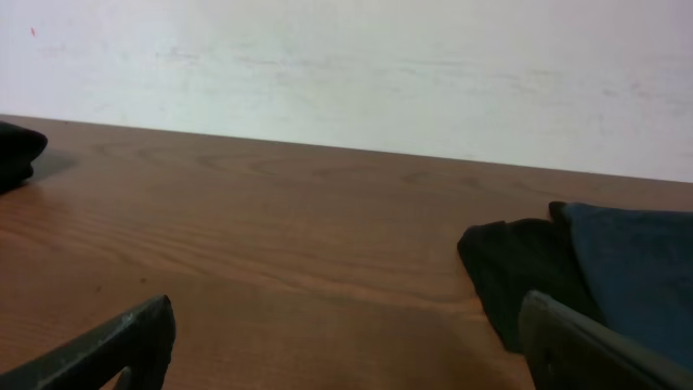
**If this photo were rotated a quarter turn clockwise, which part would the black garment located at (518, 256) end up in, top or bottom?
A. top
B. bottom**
B. bottom

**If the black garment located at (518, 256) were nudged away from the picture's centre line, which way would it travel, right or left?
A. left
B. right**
B. right

